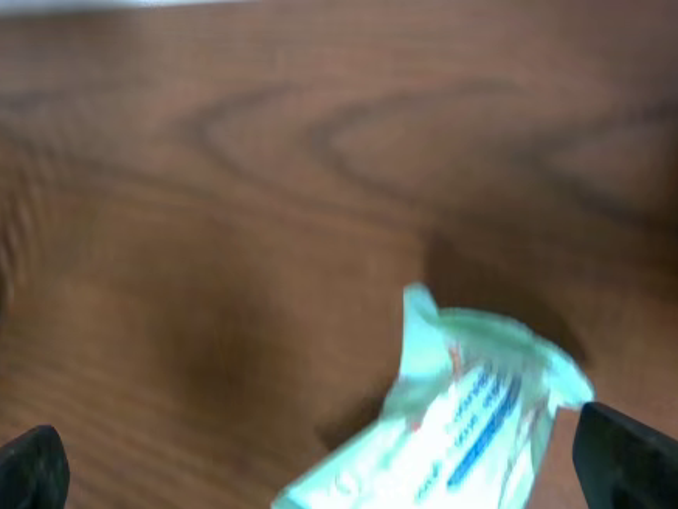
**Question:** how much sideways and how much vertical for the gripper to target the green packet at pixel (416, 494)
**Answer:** right by 1.5 inches, then down by 3.0 inches

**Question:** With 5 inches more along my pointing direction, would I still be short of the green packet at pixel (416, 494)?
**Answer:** no

